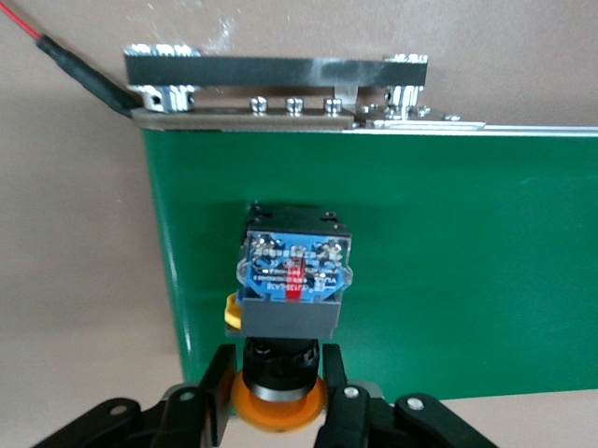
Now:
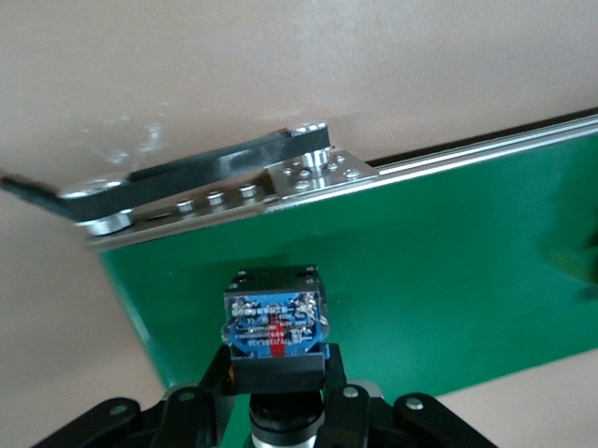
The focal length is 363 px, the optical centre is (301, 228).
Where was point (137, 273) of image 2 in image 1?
[186, 167]
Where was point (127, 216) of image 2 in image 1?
[189, 97]
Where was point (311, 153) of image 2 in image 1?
[402, 88]
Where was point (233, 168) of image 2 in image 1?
[324, 75]
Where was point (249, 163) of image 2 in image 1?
[341, 76]
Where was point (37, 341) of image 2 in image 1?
[35, 239]
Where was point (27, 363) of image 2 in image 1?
[18, 262]
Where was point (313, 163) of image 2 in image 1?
[400, 102]
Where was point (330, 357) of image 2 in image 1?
on the gripper
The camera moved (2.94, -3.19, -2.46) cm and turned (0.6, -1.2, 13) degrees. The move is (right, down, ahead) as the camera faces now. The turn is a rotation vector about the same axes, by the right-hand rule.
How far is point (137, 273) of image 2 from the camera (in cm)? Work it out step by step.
In image 1: (186, 167)
Lens distortion: small
With the camera's turn undone = (186, 167) rotated by (-0.6, 1.2, -13) degrees = (184, 198)
Parallax in y = 198 − 273 = -75 px
Pixels from centre = 198 − 228 = -30 px
Depth = (focal length × move down − pixels from centre × move ahead) / parallax = (363 × (-3.19) − (-30) × (-2.46)) / (-75) = (-1157.97 − 73.8) / (-75) = -1231.77 / (-75) = 16.4 cm
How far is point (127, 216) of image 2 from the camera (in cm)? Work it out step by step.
In image 1: (189, 97)
Lens distortion: small
With the camera's turn undone = (189, 97) rotated by (-0.6, 1.2, -13) degrees = (172, 129)
Parallax in y = 129 − 216 = -87 px
Pixels from centre = 129 − 228 = -99 px
Depth = (focal length × move down − pixels from centre × move ahead) / parallax = (363 × (-3.19) − (-99) × (-2.46)) / (-87) = (-1157.97 − 243.54) / (-87) = -1401.51 / (-87) = 16.1 cm
